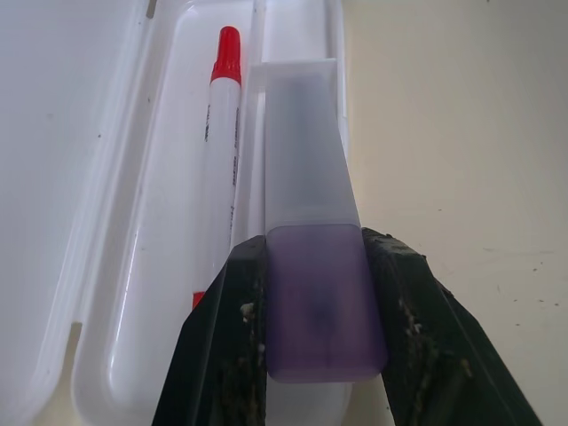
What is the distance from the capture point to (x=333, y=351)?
0.240 feet

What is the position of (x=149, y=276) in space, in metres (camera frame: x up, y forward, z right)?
(-0.022, 0.132, -0.050)

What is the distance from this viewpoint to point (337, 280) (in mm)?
82

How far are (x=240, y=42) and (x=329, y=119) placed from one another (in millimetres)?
74

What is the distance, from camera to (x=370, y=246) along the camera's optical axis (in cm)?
8.6

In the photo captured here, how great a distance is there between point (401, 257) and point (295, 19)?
5.54 inches

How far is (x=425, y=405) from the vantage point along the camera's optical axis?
0.203 ft

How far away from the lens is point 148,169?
148 mm

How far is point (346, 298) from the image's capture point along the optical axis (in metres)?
0.079

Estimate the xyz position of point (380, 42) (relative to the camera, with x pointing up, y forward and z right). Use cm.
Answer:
(8.0, 16.1, 4.5)

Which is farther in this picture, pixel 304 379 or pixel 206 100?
pixel 206 100

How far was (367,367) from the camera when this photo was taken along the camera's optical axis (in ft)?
0.238

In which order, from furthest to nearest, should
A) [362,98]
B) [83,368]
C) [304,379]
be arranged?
1. [362,98]
2. [83,368]
3. [304,379]

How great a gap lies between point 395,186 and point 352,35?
0.080 meters

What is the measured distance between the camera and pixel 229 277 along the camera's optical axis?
7.3 cm

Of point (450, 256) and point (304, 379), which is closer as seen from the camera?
point (304, 379)

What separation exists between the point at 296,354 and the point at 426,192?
8.8 cm
